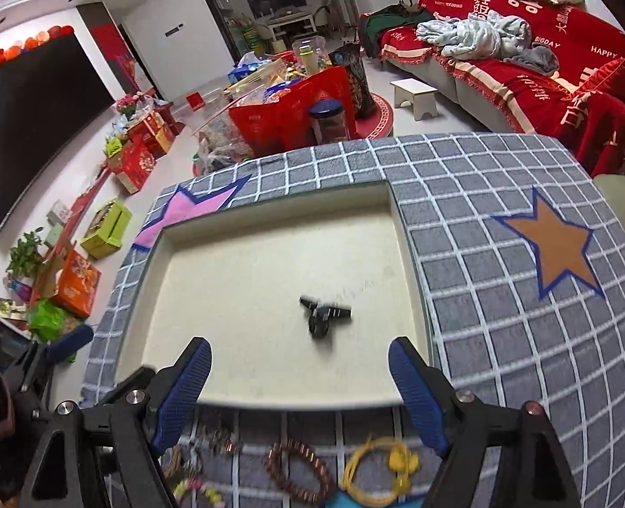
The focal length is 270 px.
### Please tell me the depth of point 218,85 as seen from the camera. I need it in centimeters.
Somewhere near 328.2 centimeters.

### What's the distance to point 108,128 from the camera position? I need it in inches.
77.5 inches from the camera.

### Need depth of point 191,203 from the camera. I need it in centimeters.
Around 39.5 centimeters.

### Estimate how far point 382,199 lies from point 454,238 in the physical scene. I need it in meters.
They're about 0.086 meters apart.

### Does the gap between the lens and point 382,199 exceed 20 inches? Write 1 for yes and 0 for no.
0

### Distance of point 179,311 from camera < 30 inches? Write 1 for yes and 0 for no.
1

